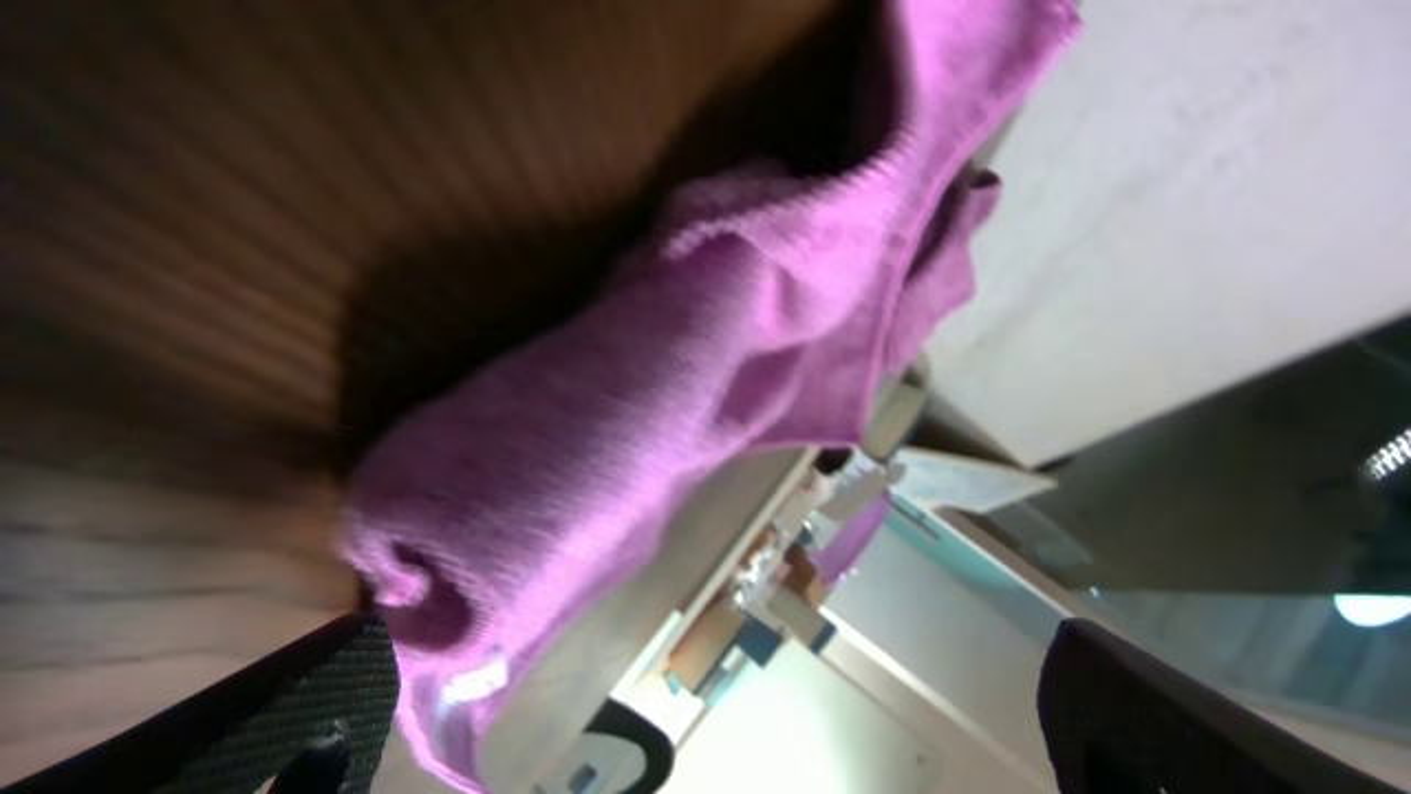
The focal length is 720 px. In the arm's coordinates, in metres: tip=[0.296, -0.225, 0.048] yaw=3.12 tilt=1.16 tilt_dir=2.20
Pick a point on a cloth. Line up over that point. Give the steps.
Cloth: pixel (702, 334)
Spot straight below the gripper: (524, 510)
Gap right in the picture ≈ 0.040 m
Gap up in the picture ≈ -0.014 m (measured in the arm's xy plane; from this camera angle, the point appears above the landing spot)
Picture right, in the arm's axes = (cos(yaw), sin(yaw)) = (cos(3.12), sin(3.12)) = (-1.000, 0.022)
Picture up, in the arm's axes = (-sin(yaw), cos(yaw)) = (-0.022, -1.000)
Move = gap right × picture right + gap up × picture up = 0.040 × (-1.000, 0.022) + (-0.014) × (-0.022, -1.000) = (-0.040, 0.015) m
Goal = tip + move = (0.296, -0.225) + (-0.040, 0.015) = (0.256, -0.210) m
Distance to move = √((-0.040)² + 0.015²) = 0.043 m
Already lined up (within 0.02 m)? 0.043 ≥ 0.02, so no
